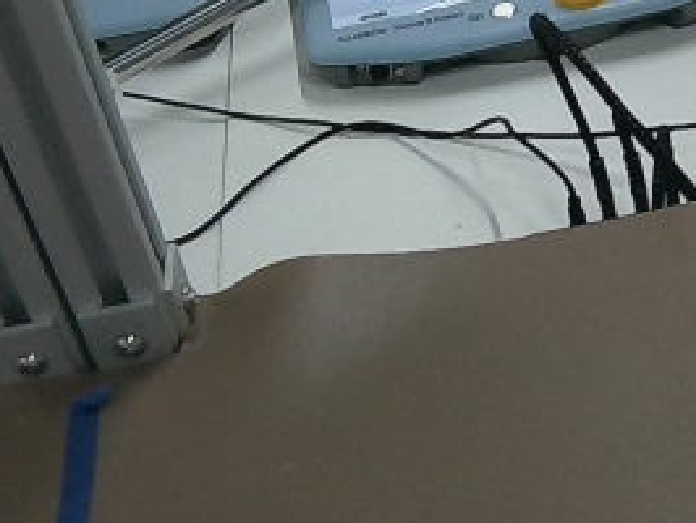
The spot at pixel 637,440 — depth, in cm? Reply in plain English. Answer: The camera is separated from the spot at pixel 637,440 by 36cm.
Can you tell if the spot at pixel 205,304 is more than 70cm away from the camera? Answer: no
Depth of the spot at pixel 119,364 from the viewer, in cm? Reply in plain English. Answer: From the viewpoint of this photo, the spot at pixel 119,364 is 43cm away.
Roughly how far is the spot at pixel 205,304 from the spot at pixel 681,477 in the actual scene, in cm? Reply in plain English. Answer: Measured point to point, the spot at pixel 205,304 and the spot at pixel 681,477 are 18cm apart.
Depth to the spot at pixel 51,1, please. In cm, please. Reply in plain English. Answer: The depth of the spot at pixel 51,1 is 36cm.
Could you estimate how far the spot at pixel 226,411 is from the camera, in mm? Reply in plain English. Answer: Looking through the camera, the spot at pixel 226,411 is about 408mm away.
